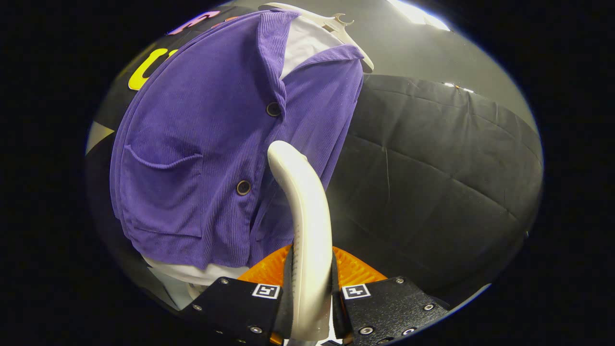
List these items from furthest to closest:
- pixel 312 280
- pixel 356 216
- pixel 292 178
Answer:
pixel 356 216 > pixel 292 178 > pixel 312 280

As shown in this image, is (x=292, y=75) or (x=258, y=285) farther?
(x=292, y=75)

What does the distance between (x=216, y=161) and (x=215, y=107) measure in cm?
6.8

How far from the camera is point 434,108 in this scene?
0.504 m

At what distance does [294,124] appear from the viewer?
190 millimetres

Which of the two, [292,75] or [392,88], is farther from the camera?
[392,88]

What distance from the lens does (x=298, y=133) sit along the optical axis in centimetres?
19.8

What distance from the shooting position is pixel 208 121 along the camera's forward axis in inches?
5.09

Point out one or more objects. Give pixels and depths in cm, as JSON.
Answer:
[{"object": "steamer", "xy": [307, 226], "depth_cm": 11.2}, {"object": "purple jacket", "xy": [202, 158], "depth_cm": 13.9}]

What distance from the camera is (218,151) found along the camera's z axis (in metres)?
0.147

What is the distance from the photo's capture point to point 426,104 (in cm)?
53.6

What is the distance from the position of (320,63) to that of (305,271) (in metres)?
0.271

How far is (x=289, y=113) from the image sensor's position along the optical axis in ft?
0.596

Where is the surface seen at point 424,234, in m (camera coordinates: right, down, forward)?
(0.429, 0.242, 0.450)

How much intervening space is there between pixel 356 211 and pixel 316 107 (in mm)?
573

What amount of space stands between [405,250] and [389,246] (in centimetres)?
7.3

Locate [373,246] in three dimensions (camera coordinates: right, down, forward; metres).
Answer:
(0.259, 0.325, 0.571)

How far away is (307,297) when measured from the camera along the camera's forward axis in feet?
0.246
